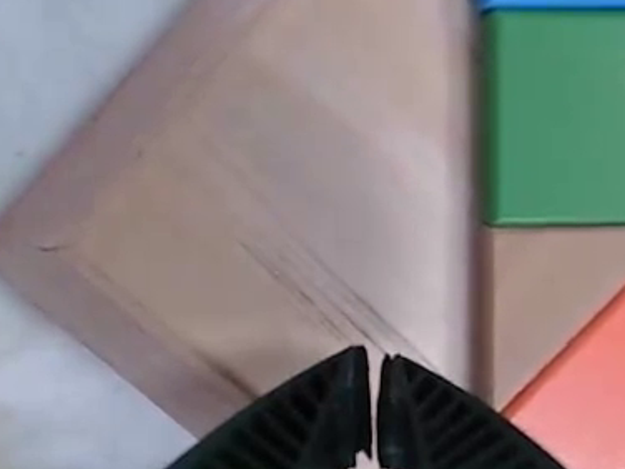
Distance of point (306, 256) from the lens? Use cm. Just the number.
13.3
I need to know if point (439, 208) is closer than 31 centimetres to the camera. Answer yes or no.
yes
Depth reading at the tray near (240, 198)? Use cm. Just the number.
13.3
